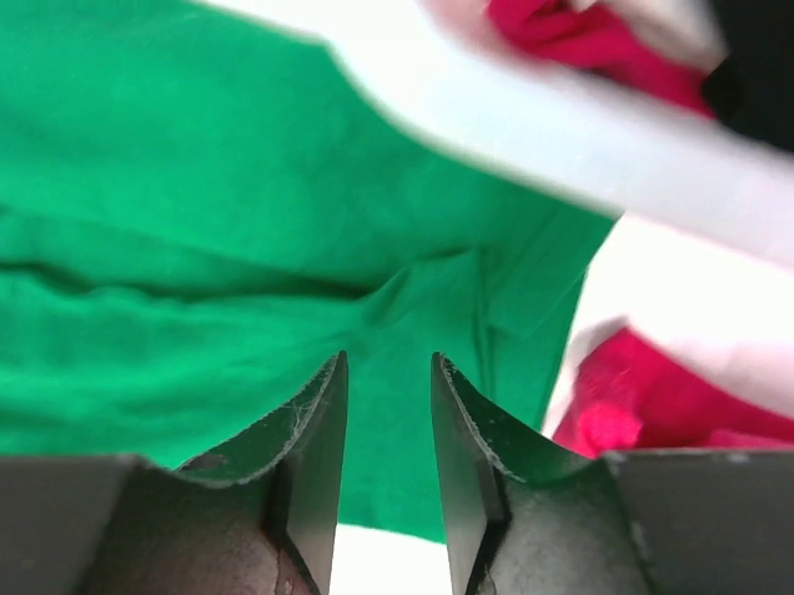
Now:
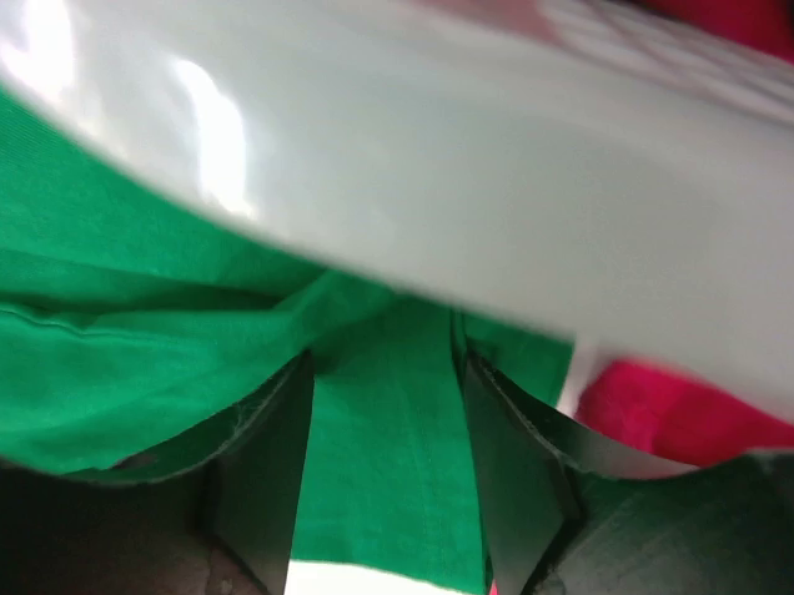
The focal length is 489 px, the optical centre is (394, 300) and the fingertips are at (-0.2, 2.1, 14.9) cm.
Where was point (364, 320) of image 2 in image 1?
[414, 311]
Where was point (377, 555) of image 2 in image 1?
[400, 520]
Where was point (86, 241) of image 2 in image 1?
[195, 223]
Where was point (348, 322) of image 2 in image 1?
[404, 313]
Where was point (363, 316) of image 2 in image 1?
[415, 307]
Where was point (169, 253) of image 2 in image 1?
[265, 241]
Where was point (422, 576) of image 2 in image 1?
[438, 539]
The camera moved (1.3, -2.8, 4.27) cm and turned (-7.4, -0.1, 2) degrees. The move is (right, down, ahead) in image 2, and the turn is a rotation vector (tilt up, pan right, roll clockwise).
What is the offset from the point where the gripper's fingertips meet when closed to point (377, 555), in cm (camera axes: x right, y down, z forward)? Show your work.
Same point in image 1: (400, 520)
Lens distortion: small
Without the rotation = (400, 520) rotated by (7.4, 0.1, -2) degrees = (407, 448)
Disparity in y = 448 - 555 = -107 px
Pixels from centre = 448 - 300 = 148 px
Depth = (focal length · move down - pixels from centre · move ahead) / disparity = (489 · (-2.8) - 148 · 4.27) / (-107) = (-1369.2 - 631.96) / (-107) = -2001.16 / (-107) = 18.7 cm
Right of the camera ≈ -0.7 cm
Down from the camera ≈ 9.9 cm
Offset = (right, down, depth) - fingertips = (-0.7, 9.9, 18.7) - (-0.2, 2.1, 14.9) = (-0.5, 7.8, 3.8) cm
Is that point where the fingertips would close? no
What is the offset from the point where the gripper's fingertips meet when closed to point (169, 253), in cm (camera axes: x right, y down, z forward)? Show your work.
Same point in image 1: (265, 241)
Lens distortion: small
Without the rotation = (265, 241) rotated by (7.4, 0.1, -2) degrees = (260, 180)
Disparity in x = 260 - 169 = 91 px
Pixels from centre = 260 - 394 = -134 px
Depth = (focal length · move right - pixels from centre · move ahead) / disparity = (489 · 1.3 - (-134) · 4.27) / 91 = (635.7 - (-572.18)) / 91 = 1207.88 / 91 = 13.3 cm
Right of the camera = (x - centre x) · depth / focal length = (169 - 394) · 13.3 / 489 = -6.1 cm
Down from the camera = (y - centre y) · depth / focal length = (253 - 300) · 13.3 / 489 = -1.3 cm
Offset = (right, down, depth) - fingertips = (-6.1, -1.3, 13.3) - (-0.2, 2.1, 14.9) = (-5.9, -3.4, -1.6) cm
Is that point where the fingertips would close? no
